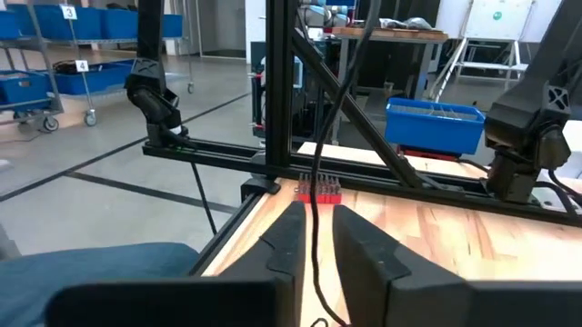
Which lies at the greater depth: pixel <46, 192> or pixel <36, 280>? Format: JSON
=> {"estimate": "pixel <46, 192>"}
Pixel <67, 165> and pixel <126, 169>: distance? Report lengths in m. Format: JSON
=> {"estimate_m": 0.45}
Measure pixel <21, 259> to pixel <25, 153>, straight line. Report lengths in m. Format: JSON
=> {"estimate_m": 2.43}
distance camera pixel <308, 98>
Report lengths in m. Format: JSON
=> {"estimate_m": 2.66}
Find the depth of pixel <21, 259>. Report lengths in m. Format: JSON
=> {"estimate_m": 0.48}
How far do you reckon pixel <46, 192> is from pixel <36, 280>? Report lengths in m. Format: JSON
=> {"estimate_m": 1.74}
